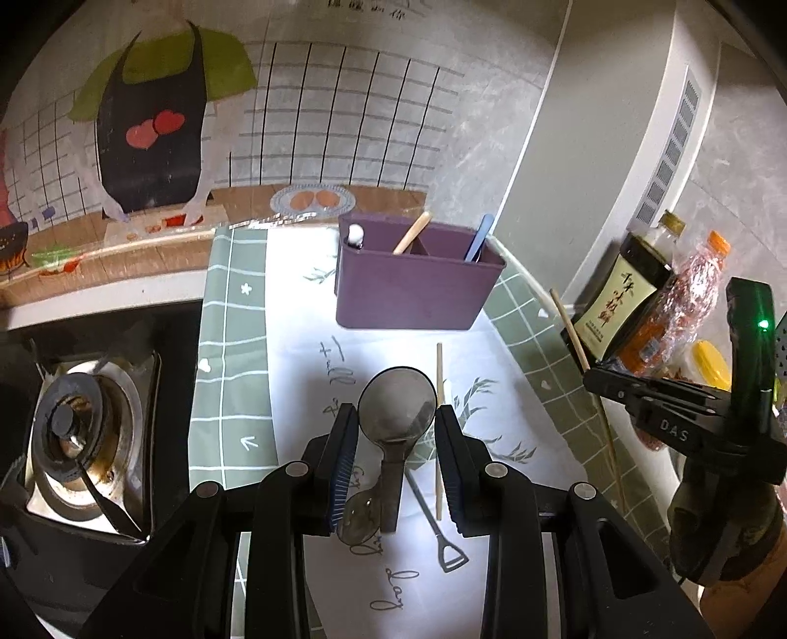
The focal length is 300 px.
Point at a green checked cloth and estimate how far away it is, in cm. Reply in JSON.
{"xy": [230, 435], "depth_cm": 22.0}
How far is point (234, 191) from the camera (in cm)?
32.0
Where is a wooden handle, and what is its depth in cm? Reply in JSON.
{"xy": [424, 216], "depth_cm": 33.8}
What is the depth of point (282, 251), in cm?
36.8
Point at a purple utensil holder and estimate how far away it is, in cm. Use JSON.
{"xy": [427, 289], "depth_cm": 32.6}
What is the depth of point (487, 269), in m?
0.320
